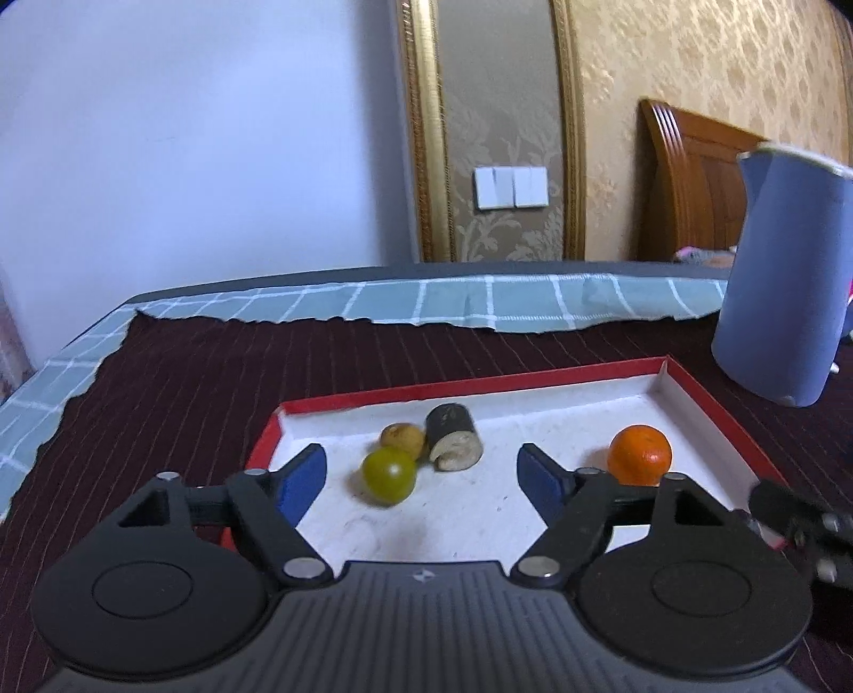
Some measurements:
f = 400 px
[request] Seen from the camera, which is farther off, the wooden headboard or the orange? Format: JSON
[reply] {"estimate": "wooden headboard"}
[request] How wide is the green fruit at 389,470, so I know how far to open the claw? Answer in mm. Format: JSON
[reply] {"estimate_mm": 31}
